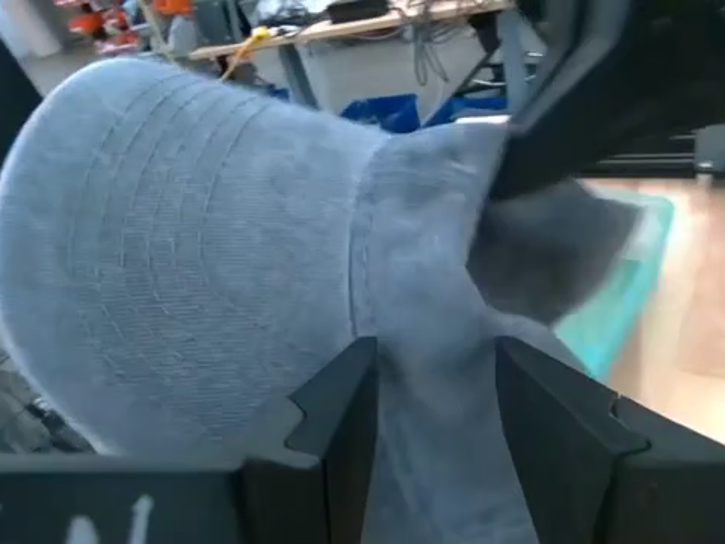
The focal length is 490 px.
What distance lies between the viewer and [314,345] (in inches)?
4.79

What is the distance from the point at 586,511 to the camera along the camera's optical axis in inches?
2.49

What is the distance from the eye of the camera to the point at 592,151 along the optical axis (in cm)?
15.6

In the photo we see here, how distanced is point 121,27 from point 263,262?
10.714ft

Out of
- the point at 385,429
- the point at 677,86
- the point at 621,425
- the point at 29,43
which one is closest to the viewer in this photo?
the point at 621,425

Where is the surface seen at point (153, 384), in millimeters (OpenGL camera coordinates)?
(-53, -29, -127)

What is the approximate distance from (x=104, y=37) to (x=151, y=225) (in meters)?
3.454

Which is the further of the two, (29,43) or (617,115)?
(29,43)

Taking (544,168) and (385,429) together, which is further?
(544,168)

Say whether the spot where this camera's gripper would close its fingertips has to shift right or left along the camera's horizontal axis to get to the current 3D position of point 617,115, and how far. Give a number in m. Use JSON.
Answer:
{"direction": "right", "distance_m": 0.063}

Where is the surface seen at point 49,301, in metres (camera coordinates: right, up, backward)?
(-0.079, -0.008, -0.128)

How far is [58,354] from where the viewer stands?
12.9cm

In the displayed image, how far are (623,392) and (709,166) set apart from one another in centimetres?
30.0

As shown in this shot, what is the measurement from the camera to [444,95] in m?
3.021

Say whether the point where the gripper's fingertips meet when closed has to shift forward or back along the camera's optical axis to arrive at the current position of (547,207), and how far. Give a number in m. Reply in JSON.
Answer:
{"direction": "forward", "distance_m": 0.050}

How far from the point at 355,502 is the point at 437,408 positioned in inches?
1.58

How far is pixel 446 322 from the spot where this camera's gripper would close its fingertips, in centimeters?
0.9

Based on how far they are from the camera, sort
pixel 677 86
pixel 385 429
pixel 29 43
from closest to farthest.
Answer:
1. pixel 385 429
2. pixel 677 86
3. pixel 29 43

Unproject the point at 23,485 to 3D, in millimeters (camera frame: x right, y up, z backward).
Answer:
(-24, -15, -36)

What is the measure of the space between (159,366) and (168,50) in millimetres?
2860

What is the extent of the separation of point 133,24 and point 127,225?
300.4 cm

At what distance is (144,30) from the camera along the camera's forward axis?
2607mm

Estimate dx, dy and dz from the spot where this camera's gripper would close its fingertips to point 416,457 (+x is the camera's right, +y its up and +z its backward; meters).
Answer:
(-0.005, -0.024, -0.008)

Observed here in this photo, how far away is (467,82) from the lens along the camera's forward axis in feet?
9.775

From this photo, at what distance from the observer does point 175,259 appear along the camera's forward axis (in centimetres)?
12.7

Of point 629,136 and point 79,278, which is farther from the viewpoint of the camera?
point 629,136

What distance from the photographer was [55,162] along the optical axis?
13.0 centimetres
